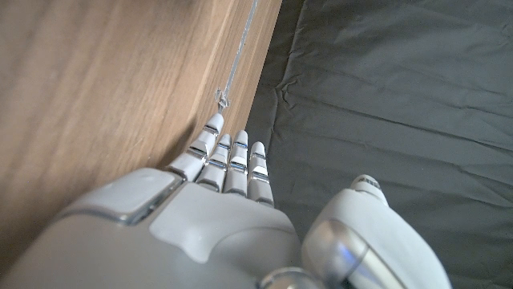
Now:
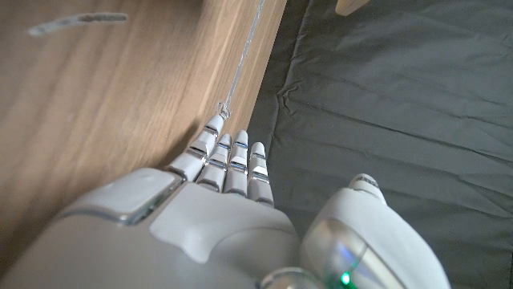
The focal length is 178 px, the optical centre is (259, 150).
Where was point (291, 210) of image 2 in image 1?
[292, 205]
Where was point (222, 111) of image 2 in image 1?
[221, 99]
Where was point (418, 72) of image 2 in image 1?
[418, 63]
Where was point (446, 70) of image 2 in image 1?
[445, 60]
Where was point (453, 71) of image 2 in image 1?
[452, 62]
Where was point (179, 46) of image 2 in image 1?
[174, 18]
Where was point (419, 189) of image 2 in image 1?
[421, 180]
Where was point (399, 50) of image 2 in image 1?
[398, 42]
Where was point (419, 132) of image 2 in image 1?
[420, 124]
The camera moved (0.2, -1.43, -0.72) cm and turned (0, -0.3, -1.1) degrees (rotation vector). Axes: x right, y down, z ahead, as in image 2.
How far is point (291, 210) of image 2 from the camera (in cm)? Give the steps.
Same point in image 1: (292, 205)
Lens distortion: small
Corrected for the turn = (292, 205) rotated by (0, 0.3, 1.1) degrees = (292, 206)
Parallax in y = 206 − 210 = -4 px, too small to triangulate
Depth by eye ≈ 50.7 cm
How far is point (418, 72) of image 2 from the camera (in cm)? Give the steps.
Same point in image 1: (418, 63)
Lens distortion: small, but non-square pixels can throw off triangulation
Depth by eye ≈ 57.8 cm
